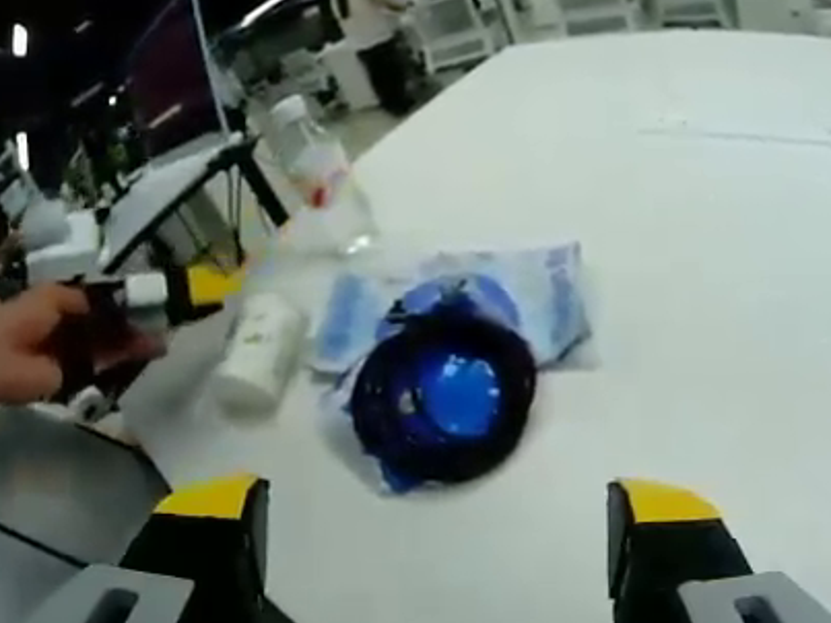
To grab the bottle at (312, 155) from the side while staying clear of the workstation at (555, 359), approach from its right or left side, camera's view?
Left
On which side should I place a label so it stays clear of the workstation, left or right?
Left
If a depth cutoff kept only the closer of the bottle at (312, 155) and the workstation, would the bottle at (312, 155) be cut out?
Yes
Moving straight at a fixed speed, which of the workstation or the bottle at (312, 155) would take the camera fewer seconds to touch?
The workstation
